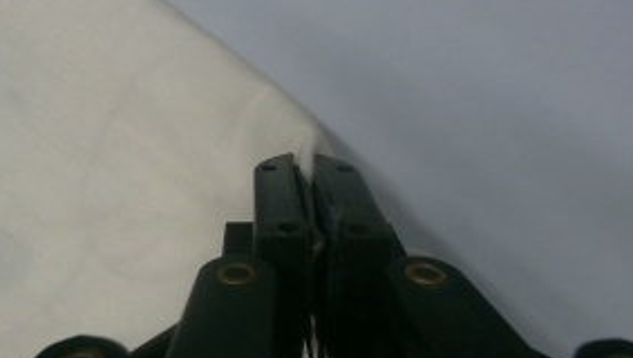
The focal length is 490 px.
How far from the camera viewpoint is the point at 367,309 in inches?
3.15

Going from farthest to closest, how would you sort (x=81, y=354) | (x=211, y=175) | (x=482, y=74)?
(x=482, y=74), (x=211, y=175), (x=81, y=354)

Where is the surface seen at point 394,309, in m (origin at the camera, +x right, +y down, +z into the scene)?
(0.011, 0.018, 0.070)

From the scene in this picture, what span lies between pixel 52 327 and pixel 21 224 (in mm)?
38

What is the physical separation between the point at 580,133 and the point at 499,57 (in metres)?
0.033

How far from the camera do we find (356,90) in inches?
6.08

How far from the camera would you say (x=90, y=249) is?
4.94 inches

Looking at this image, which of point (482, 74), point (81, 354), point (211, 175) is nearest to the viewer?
point (81, 354)

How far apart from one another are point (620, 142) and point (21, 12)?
0.201m

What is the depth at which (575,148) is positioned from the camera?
0.466ft

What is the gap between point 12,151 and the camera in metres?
0.151

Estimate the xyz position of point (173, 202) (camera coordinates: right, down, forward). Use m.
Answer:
(-0.039, 0.006, 0.127)

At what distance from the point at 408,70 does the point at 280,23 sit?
0.047 meters

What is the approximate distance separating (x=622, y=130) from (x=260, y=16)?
116mm

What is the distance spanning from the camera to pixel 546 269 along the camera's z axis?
12.9 centimetres

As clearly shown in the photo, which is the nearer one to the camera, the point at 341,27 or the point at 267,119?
the point at 267,119

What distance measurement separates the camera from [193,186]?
128 mm

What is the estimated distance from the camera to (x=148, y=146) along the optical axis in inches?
5.42

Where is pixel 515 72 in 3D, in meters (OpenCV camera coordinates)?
(0.059, -0.032, 0.154)

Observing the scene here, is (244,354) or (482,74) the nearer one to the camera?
(244,354)

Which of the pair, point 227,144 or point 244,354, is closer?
point 244,354

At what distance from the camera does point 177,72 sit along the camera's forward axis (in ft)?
0.493
